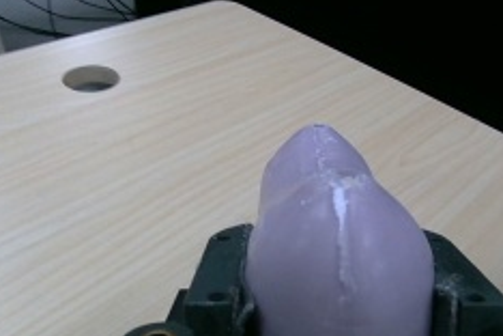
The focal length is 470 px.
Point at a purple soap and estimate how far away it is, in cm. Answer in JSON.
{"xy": [338, 296], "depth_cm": 7.1}
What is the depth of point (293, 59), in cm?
53.9
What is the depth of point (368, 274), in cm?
7.1
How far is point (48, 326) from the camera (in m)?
0.254
